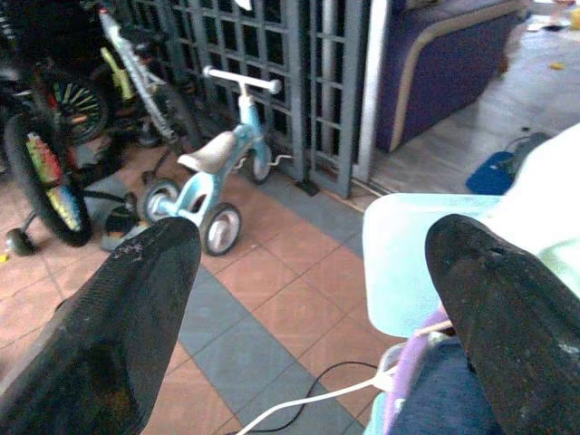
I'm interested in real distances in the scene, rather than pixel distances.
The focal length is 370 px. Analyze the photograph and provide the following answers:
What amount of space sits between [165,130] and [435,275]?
4.785ft

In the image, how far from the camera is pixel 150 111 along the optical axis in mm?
1556

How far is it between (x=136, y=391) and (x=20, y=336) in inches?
47.98

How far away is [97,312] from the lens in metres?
0.060

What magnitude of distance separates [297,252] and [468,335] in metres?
1.083

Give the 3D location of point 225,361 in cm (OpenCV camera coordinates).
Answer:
(-17.2, 36.4, 92.0)

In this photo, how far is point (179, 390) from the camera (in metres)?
0.877

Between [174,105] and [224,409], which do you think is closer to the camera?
[224,409]

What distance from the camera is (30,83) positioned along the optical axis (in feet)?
3.956

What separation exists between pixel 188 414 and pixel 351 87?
956 mm

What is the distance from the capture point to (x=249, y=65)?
1.345 m

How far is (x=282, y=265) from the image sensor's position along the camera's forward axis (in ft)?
3.694

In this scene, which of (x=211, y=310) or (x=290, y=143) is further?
(x=290, y=143)

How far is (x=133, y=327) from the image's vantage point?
6.3 centimetres

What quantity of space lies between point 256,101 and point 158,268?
1.385 metres

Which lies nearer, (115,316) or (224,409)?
(115,316)

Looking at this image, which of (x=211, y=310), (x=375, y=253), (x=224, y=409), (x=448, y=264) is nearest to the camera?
(x=448, y=264)

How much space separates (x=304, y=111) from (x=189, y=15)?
0.693 meters

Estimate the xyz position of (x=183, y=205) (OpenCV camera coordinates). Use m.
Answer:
(-0.358, -0.036, 1.195)

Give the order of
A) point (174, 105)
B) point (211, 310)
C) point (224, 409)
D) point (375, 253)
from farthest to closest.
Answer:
point (174, 105), point (211, 310), point (224, 409), point (375, 253)

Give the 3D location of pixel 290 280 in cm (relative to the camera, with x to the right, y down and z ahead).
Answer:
(-0.9, 18.9, 108.4)

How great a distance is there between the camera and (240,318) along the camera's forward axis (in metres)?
1.005

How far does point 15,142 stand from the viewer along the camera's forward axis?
3.441 ft
